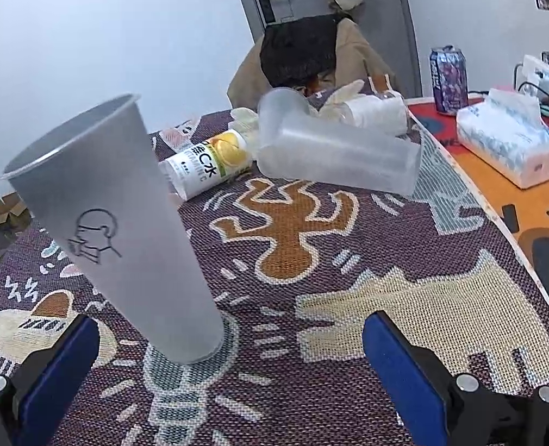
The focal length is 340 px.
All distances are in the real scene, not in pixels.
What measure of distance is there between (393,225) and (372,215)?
29 millimetres

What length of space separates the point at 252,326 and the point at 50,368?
195mm

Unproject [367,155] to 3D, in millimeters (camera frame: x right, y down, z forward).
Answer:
(103, -73, 352)

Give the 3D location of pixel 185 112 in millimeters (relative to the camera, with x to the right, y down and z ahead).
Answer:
(-513, -657, 1845)

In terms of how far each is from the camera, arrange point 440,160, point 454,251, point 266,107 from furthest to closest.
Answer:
point 266,107, point 440,160, point 454,251

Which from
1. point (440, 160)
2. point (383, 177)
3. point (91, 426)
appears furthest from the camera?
point (440, 160)

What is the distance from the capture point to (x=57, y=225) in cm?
13.7

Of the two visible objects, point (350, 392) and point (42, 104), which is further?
point (42, 104)

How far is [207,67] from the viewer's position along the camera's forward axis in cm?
169.5

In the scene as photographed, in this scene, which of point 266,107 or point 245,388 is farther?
point 266,107

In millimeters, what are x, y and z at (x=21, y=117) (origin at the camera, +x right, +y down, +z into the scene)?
(-1746, -751, 1756)

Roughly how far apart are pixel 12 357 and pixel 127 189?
0.950 ft

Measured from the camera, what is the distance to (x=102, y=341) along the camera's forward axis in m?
0.26

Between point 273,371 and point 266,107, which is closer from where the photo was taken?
point 273,371

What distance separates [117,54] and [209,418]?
1989mm

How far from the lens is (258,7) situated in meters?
1.50

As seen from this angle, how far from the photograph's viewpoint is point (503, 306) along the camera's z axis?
20.1 cm

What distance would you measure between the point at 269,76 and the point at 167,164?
2.596ft

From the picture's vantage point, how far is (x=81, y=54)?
157.1 centimetres

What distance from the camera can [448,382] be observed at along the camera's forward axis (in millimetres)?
72

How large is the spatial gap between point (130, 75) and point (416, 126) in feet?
5.79

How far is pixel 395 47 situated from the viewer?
1.61 m

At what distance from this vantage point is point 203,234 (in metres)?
0.37
